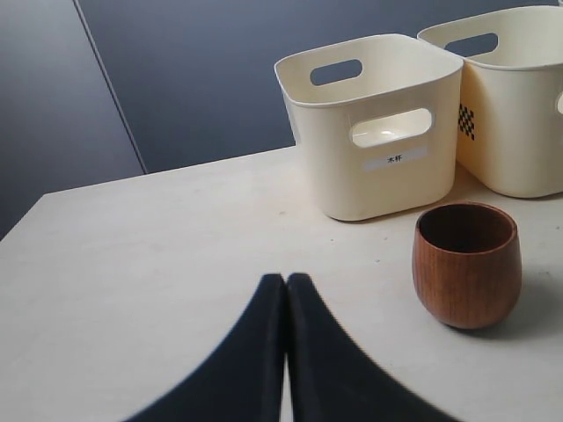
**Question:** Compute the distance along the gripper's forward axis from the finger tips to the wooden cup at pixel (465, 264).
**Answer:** 0.167 meters

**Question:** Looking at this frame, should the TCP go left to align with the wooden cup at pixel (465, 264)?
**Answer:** No

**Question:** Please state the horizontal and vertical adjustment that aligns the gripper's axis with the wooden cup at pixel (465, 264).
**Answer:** Right by 0.128 meters, down by 0.082 meters

